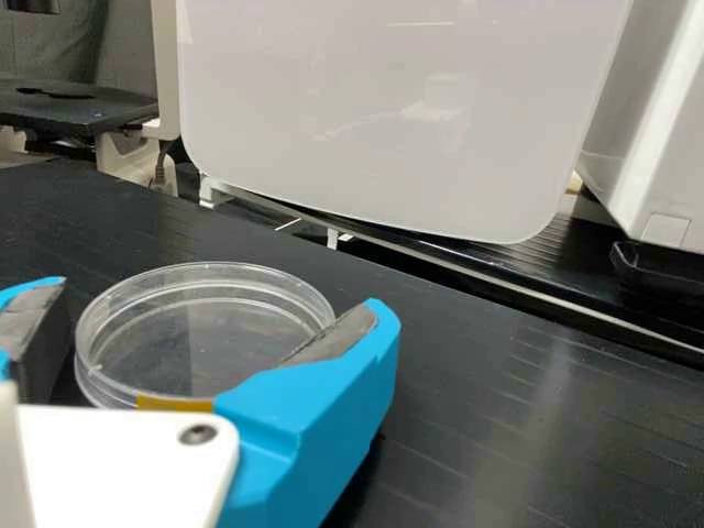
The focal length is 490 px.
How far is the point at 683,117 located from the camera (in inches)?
8.74

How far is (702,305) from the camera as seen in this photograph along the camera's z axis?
244mm

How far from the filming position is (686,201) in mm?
234

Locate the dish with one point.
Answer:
(202, 331)

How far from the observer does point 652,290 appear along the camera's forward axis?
25.0 cm

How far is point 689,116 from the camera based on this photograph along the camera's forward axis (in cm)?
22.1

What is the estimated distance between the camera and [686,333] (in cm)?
23.2

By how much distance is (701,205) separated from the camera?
232 millimetres

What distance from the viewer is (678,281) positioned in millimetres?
243
